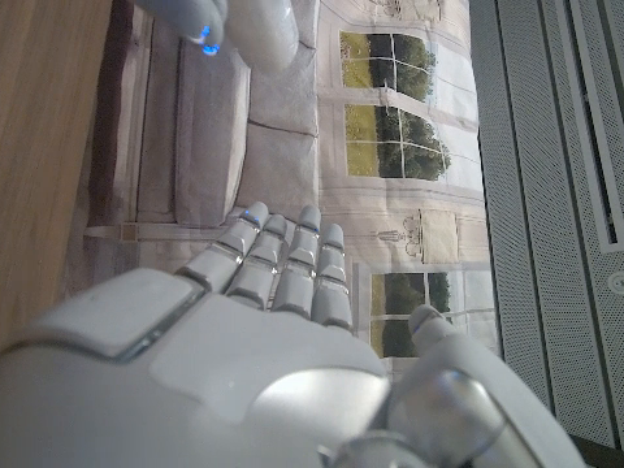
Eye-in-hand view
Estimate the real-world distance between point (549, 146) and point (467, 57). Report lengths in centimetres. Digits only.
75.4
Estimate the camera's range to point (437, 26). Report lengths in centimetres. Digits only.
73.7
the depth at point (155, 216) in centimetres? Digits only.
47.3
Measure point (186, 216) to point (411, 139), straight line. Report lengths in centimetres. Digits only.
49.4
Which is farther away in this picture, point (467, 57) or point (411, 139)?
point (467, 57)
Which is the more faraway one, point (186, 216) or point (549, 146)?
point (549, 146)
